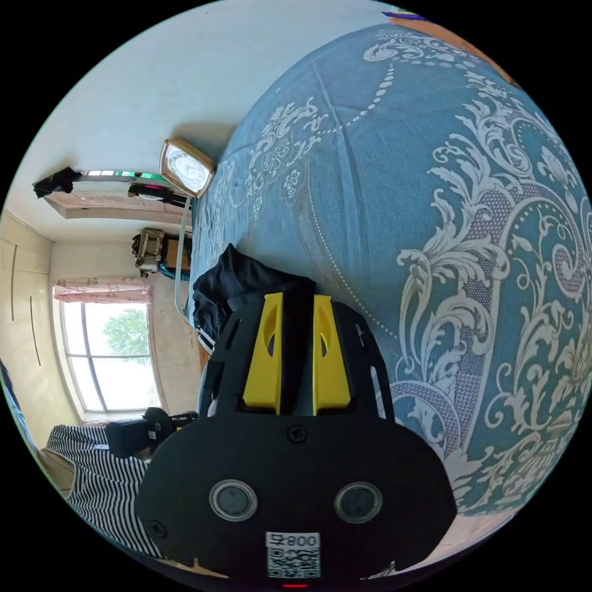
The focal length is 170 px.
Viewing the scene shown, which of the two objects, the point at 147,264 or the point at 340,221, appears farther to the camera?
the point at 147,264

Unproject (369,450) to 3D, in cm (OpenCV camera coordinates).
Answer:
(2.1, 4.6, 3.9)

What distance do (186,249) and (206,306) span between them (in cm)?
246.4

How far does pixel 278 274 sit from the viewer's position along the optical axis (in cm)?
27.2

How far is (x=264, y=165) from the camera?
35.1 centimetres

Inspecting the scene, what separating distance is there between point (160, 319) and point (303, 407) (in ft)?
12.495

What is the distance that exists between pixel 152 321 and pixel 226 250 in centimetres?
358.5

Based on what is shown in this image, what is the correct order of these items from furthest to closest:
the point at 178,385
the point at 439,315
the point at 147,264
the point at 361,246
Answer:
the point at 178,385
the point at 147,264
the point at 361,246
the point at 439,315

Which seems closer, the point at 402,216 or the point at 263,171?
the point at 402,216

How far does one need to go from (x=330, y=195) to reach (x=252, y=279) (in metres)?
0.196

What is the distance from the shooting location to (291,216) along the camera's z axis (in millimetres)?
267

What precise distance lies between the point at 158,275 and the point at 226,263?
3.408 m

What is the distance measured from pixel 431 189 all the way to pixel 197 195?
145.6 cm

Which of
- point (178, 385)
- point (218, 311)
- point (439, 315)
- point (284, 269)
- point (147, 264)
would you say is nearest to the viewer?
point (439, 315)

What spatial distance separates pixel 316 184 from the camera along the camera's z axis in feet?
0.737

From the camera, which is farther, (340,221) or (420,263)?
(340,221)

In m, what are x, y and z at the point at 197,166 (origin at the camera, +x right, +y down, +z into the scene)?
(-0.631, -0.831, 0.765)

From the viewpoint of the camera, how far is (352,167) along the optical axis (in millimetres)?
178

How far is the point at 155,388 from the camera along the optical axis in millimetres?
2779

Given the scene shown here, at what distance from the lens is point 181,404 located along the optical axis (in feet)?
10.085

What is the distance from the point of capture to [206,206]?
0.849 meters

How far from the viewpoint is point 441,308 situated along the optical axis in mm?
117

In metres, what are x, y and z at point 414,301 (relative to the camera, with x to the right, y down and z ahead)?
(0.103, 0.000, 0.136)
